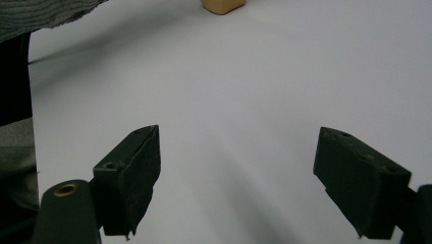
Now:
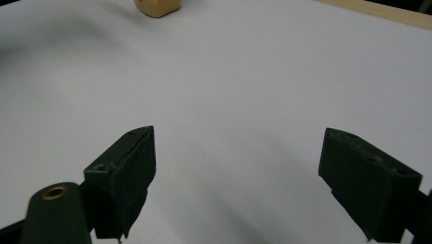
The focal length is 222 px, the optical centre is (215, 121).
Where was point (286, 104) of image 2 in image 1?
[365, 116]
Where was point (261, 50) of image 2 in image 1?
[335, 51]
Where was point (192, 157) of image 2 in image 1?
[251, 166]
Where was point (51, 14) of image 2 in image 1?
[125, 13]
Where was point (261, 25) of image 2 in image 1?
[336, 22]
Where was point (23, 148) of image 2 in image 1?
[98, 139]
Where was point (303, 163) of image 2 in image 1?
hidden
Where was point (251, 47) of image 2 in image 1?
[322, 47]
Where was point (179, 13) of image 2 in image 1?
[244, 9]
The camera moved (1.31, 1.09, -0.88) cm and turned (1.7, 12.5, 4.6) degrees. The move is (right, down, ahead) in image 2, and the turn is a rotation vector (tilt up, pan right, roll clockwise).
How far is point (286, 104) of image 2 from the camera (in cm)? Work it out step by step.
Same point in image 1: (365, 116)
Lens distortion: small
Corrected for the turn = (365, 116) rotated by (-1.7, -12.5, -4.6) degrees = (302, 114)
Disparity in x = 302 − 286 = 16 px
Pixels from centre = 302 − 215 = 87 px
Depth = (focal length × move right − pixels from centre × move ahead) ÷ disparity = (222 × 1.31 − 87 × (-0.88)) ÷ 16 = (290.82 − (-76.56)) ÷ 16 = 367.38 ÷ 16 = 23.0 cm
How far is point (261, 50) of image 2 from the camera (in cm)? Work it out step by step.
Same point in image 1: (335, 51)
Lens distortion: small
Corrected for the turn = (335, 51) rotated by (-1.7, -12.5, -4.6) degrees = (273, 57)
Disparity in x = 273 − 261 = 12 px
Pixels from centre = 273 − 215 = 58 px
Depth = (focal length × move right − pixels from centre × move ahead) ÷ disparity = (222 × 1.31 − 58 × (-0.88)) ÷ 12 = (290.82 − (-51.04)) ÷ 12 = 341.86 ÷ 12 = 28.5 cm
